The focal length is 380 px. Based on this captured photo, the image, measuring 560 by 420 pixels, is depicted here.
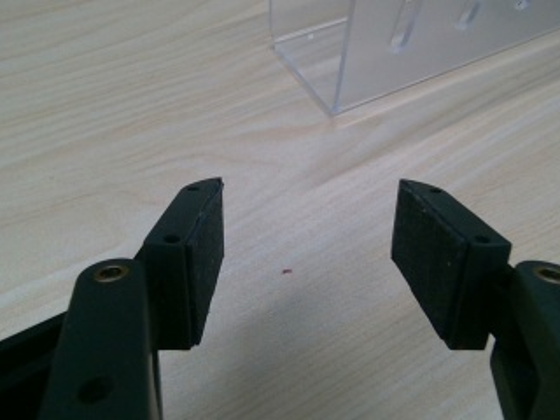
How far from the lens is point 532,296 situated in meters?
0.061

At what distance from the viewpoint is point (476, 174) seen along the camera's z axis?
0.553 ft

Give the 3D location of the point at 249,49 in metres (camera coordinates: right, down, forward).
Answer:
(-0.017, -0.090, 0.214)

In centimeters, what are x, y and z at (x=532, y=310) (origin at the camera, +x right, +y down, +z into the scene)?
(4.0, 1.6, 6.0)

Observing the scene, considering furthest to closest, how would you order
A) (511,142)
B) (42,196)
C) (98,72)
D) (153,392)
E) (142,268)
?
(98,72), (511,142), (42,196), (142,268), (153,392)

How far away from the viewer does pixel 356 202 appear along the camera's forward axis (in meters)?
0.159

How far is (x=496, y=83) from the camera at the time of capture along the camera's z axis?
202mm

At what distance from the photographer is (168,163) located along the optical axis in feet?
0.556

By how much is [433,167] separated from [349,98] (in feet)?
0.165

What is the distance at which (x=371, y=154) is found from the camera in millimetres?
173

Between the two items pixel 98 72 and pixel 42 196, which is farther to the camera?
pixel 98 72

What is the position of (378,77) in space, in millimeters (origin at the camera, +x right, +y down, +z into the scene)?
(47, -63, 179)

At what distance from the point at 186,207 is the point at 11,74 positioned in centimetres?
17.9

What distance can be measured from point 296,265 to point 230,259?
0.025 meters

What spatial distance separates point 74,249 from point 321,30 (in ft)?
0.581

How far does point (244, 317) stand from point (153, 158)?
8.5 cm

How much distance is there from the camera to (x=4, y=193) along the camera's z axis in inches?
6.27

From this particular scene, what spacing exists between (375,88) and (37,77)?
17.4 centimetres

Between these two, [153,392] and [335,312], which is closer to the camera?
[153,392]

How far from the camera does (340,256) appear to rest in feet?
0.475

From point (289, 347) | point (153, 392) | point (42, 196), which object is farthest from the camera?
point (42, 196)

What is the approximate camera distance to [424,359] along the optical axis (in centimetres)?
12.4

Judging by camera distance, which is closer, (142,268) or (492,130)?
(142,268)
